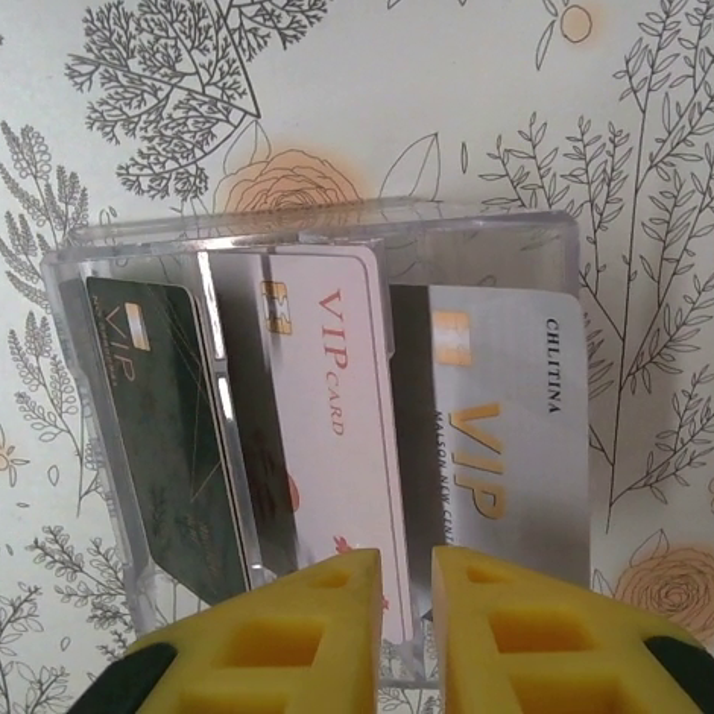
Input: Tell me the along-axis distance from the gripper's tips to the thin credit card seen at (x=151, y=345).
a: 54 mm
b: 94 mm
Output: a
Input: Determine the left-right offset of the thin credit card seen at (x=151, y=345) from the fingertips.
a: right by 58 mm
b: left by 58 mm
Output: b
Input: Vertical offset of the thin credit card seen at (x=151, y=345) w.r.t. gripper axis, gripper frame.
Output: Up by 15 mm.
